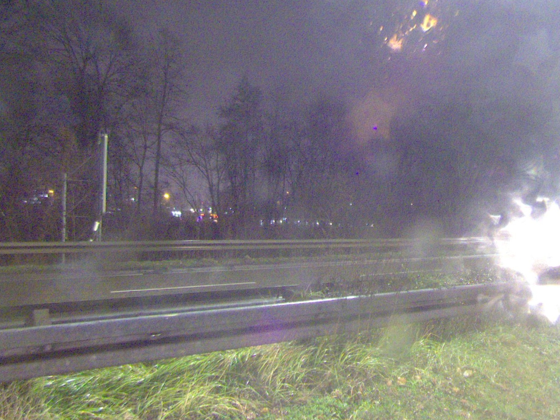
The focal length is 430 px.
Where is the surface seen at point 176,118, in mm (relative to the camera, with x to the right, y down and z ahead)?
(-9659, -8292, 42270)

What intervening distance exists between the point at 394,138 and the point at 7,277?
4623 cm

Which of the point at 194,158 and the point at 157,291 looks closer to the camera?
the point at 157,291

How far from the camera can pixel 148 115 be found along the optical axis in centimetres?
3936

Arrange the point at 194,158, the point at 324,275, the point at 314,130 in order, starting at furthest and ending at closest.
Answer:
the point at 194,158, the point at 314,130, the point at 324,275

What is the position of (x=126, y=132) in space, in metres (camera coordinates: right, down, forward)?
(-12.77, -6.28, 38.15)

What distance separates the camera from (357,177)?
2378cm

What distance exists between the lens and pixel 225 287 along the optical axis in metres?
8.63

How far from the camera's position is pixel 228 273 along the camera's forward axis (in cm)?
1144

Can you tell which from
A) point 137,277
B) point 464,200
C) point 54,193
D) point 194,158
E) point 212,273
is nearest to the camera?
point 137,277

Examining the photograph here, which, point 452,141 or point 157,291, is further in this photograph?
point 452,141

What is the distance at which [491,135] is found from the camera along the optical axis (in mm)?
23755

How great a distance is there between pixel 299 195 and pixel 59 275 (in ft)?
41.3

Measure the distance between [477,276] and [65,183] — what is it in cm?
1387

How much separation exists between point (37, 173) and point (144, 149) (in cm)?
2369

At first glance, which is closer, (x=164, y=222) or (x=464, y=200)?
(x=164, y=222)

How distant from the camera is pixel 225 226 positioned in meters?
17.7

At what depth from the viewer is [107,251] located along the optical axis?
45.5 ft

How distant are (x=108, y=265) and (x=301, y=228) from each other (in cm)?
1287

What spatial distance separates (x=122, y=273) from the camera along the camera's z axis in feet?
39.6

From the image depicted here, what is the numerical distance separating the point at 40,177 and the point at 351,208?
44.6 ft

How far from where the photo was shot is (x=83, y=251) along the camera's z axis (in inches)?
501

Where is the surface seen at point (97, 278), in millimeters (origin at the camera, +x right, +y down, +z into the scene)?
(-5004, 1850, 12612)
